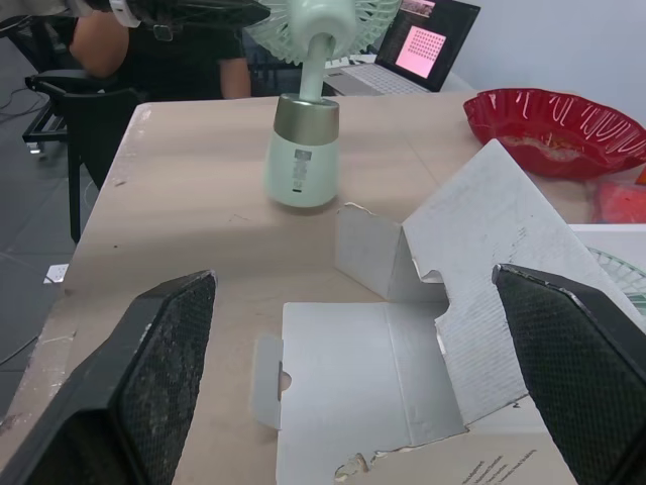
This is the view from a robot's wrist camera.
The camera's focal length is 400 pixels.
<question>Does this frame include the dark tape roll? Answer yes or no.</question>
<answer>No.</answer>
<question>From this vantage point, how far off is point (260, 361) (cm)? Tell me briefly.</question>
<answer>The camera sees point (260, 361) at a depth of 28.0 cm.</answer>
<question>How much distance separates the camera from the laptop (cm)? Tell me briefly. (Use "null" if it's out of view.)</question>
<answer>The estimated depth of the laptop from the camera is 98.7 cm.</answer>
